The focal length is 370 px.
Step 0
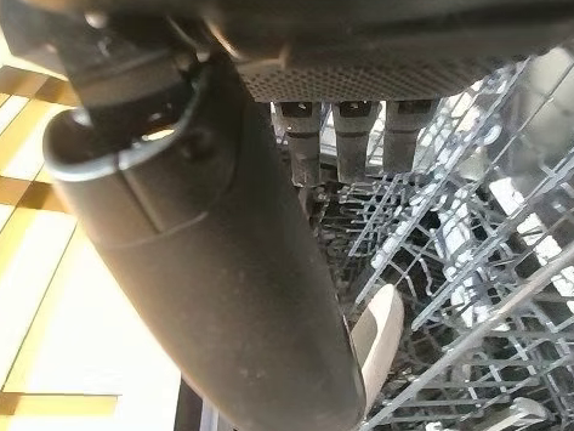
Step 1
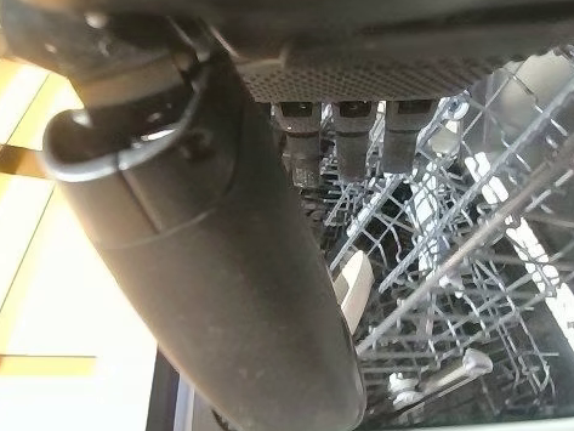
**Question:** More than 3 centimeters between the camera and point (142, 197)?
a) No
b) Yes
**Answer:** b) Yes

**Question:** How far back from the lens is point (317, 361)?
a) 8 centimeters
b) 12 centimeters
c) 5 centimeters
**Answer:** a) 8 centimeters

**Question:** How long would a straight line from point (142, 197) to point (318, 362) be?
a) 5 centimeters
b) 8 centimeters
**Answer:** a) 5 centimeters

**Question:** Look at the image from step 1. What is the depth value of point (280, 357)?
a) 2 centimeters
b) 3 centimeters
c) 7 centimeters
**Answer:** c) 7 centimeters

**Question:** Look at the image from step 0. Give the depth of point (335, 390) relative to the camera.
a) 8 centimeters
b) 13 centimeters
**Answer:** a) 8 centimeters

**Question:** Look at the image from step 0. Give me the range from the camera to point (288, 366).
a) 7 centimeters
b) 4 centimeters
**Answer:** a) 7 centimeters

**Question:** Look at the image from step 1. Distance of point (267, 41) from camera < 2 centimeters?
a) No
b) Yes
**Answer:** a) No

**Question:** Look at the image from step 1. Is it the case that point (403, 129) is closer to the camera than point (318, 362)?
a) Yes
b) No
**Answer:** b) No

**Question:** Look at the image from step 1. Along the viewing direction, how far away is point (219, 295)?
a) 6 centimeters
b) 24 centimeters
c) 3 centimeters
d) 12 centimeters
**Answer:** a) 6 centimeters

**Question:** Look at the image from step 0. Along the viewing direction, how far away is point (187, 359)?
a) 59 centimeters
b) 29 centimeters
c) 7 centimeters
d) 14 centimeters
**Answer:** c) 7 centimeters

